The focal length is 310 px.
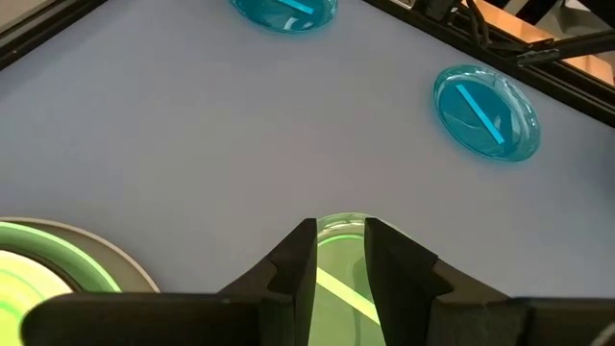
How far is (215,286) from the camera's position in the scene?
0.834 feet

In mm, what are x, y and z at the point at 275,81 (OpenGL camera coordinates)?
(-41, 112, -368)

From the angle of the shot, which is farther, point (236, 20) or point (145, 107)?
point (236, 20)

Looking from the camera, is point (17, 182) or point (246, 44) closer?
point (17, 182)

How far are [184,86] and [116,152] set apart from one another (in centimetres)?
10.1

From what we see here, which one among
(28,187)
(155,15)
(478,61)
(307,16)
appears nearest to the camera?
(28,187)

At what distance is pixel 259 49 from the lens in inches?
15.18

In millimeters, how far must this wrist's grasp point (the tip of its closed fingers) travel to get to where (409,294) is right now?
43

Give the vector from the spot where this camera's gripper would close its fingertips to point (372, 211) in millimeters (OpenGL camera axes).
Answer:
(53, -17, -208)

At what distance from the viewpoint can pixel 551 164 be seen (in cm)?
40.9

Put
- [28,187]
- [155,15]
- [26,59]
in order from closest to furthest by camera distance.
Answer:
[28,187], [26,59], [155,15]

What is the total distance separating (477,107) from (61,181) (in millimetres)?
477

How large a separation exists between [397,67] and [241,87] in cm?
21.7

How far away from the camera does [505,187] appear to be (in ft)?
1.223

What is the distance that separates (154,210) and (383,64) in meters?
0.336

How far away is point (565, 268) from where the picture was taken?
33.9 cm

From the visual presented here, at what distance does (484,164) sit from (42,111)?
0.478 metres

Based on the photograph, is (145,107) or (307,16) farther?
(307,16)

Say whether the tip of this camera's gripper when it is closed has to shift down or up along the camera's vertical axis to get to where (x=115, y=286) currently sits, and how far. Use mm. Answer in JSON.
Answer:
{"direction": "down", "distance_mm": 57}

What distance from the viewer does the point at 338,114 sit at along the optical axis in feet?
1.199

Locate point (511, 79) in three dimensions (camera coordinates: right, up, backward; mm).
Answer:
(310, 149, -474)

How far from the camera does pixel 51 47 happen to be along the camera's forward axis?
1.054ft

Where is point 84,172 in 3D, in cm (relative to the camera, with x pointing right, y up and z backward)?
(-20.0, 0.3, -27.2)

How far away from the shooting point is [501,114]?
420mm

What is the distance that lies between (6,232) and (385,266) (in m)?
0.255

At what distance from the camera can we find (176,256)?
0.847 ft

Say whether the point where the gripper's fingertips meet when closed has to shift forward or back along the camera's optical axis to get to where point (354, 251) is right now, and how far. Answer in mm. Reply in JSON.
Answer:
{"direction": "forward", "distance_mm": 184}
